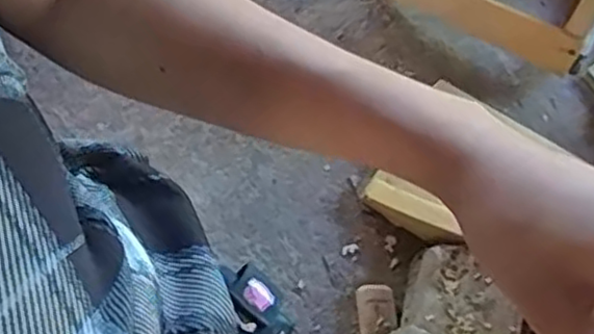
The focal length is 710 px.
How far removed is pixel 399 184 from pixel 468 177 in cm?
36.0

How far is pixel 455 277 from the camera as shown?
0.605 m

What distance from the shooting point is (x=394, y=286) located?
2.114ft

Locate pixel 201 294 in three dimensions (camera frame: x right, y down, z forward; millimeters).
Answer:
(-34, 45, 250)

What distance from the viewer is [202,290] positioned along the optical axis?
0.252 m

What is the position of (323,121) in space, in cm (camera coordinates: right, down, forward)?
(1.0, -2.0, 31.7)

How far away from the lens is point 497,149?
294 mm

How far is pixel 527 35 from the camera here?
0.704m

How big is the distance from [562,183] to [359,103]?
0.084 m

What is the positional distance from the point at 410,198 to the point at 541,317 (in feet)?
1.187

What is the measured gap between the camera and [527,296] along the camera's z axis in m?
0.285

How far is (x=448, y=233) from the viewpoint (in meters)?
0.621

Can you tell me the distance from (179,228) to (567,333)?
0.490 feet

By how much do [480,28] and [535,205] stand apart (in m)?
0.476

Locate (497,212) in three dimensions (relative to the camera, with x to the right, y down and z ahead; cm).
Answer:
(7.5, 1.7, 28.4)

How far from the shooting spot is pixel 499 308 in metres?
0.581

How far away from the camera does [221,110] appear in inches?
13.25
